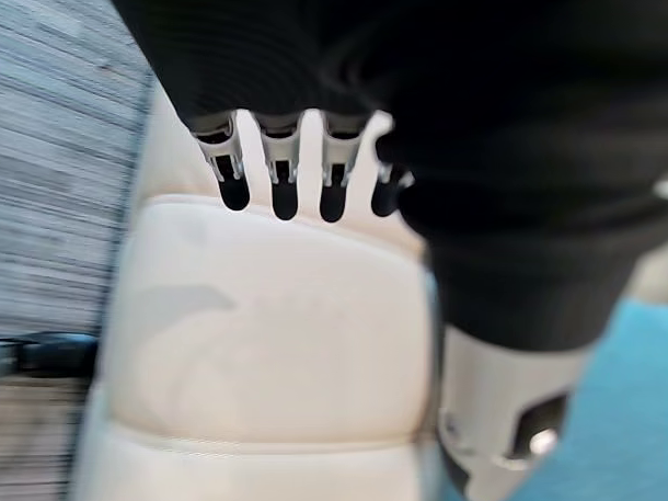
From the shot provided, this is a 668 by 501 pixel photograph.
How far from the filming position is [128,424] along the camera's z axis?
0.244m

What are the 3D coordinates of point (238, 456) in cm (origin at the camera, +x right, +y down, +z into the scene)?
(-7.1, 15.4, 24.9)

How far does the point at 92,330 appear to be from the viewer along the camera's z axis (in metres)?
0.516

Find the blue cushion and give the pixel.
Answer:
[624, 424]

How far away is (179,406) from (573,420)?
33.9 centimetres

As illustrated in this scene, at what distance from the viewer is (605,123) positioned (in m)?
0.042

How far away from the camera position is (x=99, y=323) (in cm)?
52.2

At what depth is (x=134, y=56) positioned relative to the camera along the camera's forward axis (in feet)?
2.018

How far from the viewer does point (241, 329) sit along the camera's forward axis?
10.46 inches

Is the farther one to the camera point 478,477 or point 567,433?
point 567,433

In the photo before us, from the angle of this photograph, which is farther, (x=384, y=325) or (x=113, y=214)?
(x=113, y=214)

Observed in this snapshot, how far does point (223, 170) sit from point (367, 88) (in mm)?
113

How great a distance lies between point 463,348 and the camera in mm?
65

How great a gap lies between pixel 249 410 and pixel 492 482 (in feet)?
0.725

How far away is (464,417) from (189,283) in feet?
0.787

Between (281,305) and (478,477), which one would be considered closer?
(478,477)

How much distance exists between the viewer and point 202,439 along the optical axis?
9.65 inches

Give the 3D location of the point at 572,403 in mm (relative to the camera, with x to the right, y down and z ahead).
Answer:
(221, 143, 310)
